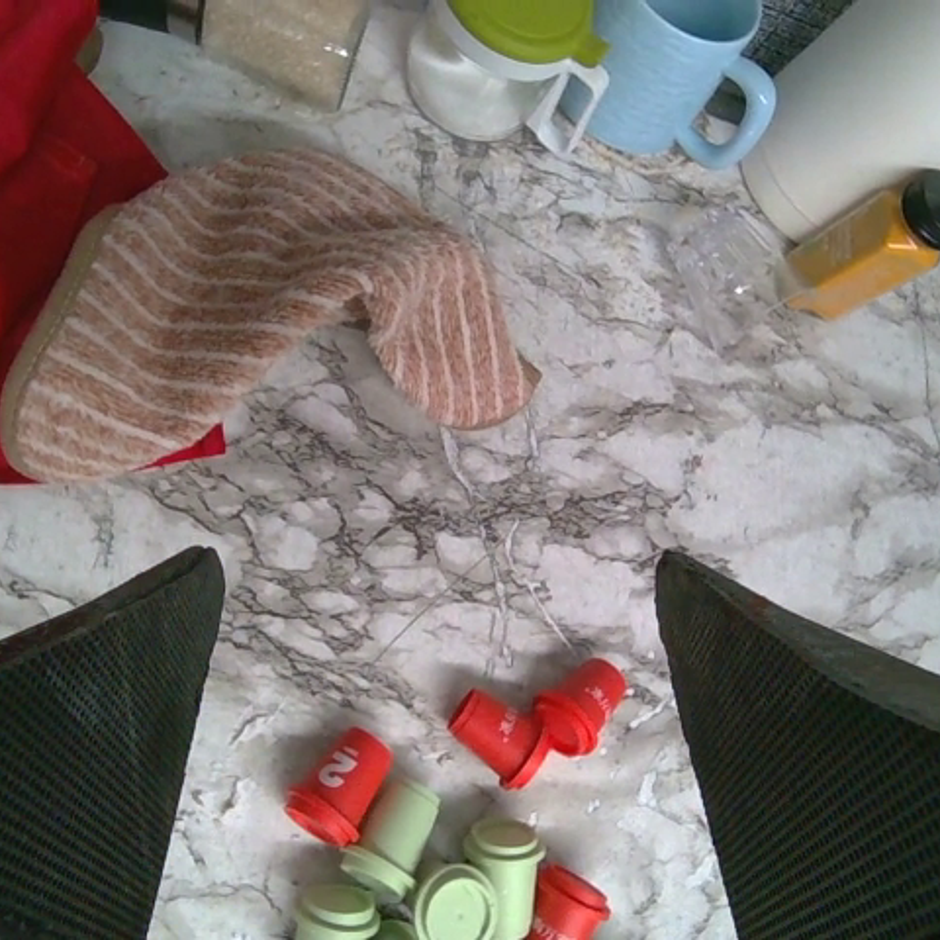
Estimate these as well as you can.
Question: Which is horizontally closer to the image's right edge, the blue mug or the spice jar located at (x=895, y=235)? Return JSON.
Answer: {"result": "the spice jar"}

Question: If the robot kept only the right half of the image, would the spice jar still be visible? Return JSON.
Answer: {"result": "yes"}

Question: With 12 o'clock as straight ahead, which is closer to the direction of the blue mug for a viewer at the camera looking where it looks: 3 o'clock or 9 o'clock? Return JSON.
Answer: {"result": "3 o'clock"}

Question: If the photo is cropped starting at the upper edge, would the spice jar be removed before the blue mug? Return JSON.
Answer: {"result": "no"}

